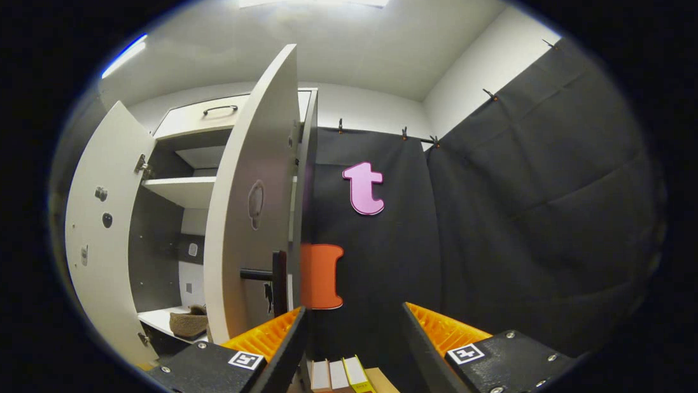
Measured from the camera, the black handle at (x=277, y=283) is 0.135 m away.
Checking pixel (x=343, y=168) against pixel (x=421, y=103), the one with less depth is pixel (x=343, y=168).
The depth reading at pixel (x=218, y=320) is 0.092 m.
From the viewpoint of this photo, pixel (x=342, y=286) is 0.736 m away.
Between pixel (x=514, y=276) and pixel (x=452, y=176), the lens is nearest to pixel (x=514, y=276).
